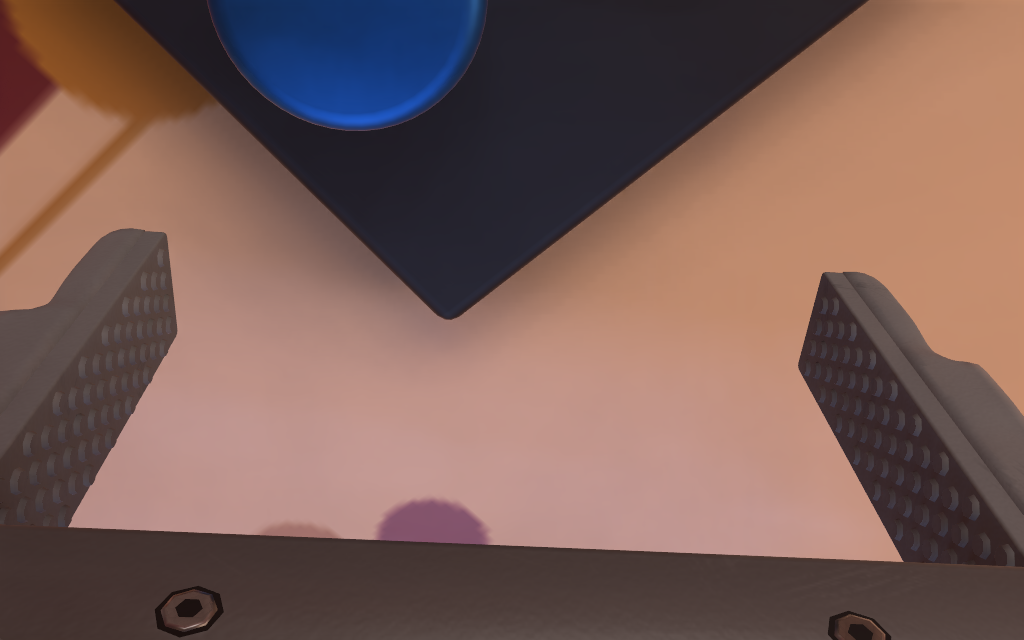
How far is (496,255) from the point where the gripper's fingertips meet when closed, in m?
0.03

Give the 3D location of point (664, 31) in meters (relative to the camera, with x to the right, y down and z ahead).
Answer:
(0.028, -0.054, 0.174)

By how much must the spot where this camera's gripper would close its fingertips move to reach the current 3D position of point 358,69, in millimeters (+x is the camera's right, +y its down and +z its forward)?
(-22, -37, -15)

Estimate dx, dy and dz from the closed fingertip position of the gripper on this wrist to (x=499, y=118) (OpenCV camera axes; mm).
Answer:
(0, -36, 18)

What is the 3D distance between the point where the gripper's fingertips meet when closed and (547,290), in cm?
6.0

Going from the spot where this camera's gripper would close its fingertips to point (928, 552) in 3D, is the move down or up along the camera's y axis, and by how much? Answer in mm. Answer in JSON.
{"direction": "down", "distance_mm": 33}

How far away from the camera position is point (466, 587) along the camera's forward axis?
0.239 feet

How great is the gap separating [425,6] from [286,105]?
2.8 centimetres

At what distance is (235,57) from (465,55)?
0.119ft

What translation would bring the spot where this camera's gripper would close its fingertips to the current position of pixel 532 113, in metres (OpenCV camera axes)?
(0.007, -0.037, 0.017)

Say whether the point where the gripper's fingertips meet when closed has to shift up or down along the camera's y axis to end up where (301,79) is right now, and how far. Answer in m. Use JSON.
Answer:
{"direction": "up", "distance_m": 0.035}

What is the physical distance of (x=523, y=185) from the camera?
0.617 ft

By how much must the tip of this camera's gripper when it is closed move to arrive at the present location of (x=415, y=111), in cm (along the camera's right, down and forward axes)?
(-1.3, -3.1, -1.1)

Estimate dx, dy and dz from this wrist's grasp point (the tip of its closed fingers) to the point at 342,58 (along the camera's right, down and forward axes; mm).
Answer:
(-24, -38, -16)

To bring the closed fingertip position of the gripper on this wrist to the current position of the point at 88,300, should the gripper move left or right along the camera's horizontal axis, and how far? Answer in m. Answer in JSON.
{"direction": "left", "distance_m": 0.058}

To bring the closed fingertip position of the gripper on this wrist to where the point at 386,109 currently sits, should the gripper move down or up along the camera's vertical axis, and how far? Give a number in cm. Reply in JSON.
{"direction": "up", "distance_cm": 3.1}

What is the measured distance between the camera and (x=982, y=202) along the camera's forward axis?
8.37 inches

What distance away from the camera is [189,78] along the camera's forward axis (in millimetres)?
197

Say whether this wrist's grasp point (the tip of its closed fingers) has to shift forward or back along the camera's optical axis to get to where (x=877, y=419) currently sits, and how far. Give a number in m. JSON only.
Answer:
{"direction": "back", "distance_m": 0.028}

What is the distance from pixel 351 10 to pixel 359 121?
18 mm
